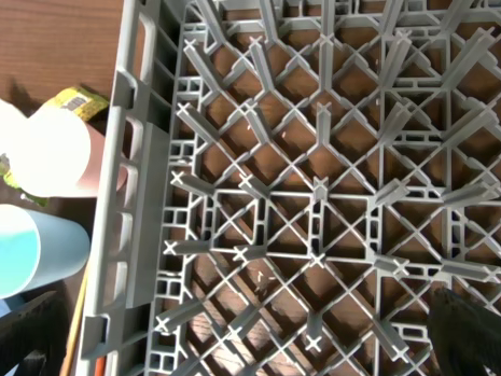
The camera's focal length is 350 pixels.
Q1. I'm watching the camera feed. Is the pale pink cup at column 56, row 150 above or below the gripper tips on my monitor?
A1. The pale pink cup at column 56, row 150 appears above the gripper tips in the image.

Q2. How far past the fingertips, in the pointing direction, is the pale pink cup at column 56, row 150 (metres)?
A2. The pale pink cup at column 56, row 150 is 0.208 metres ahead.

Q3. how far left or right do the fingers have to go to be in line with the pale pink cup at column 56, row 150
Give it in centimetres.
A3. 16.5 centimetres left or so.

